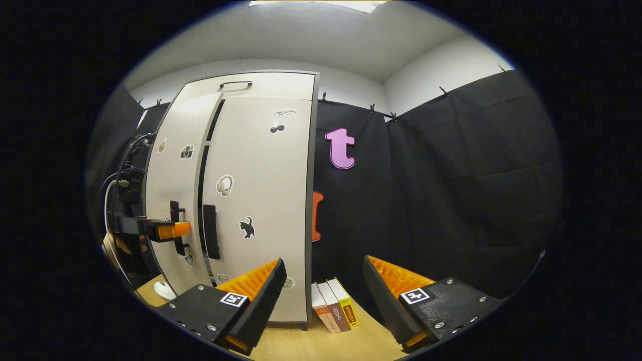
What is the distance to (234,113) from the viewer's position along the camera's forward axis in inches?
13.71

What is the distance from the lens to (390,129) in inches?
42.98

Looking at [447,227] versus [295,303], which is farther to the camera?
[447,227]

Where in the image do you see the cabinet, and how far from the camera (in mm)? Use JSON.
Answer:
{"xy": [260, 200], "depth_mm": 343}

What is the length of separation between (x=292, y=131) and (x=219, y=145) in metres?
0.192

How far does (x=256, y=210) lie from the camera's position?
337 mm

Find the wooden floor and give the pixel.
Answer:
[321,345]

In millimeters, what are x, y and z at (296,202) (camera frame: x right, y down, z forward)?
(-58, 46, 365)

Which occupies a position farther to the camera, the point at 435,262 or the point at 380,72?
the point at 380,72

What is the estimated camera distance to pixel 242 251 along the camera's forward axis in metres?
0.315

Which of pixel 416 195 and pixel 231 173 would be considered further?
pixel 416 195

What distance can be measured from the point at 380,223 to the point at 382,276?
89.3 cm

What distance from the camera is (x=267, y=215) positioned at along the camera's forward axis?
1.126ft

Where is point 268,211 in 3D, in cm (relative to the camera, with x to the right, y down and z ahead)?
(-12.1, 6.8, 34.5)

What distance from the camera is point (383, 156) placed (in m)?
0.990

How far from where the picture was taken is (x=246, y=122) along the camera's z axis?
35.4 centimetres

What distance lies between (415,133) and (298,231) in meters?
1.028

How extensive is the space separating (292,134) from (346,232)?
0.691 metres

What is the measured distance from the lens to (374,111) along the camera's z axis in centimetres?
106.8
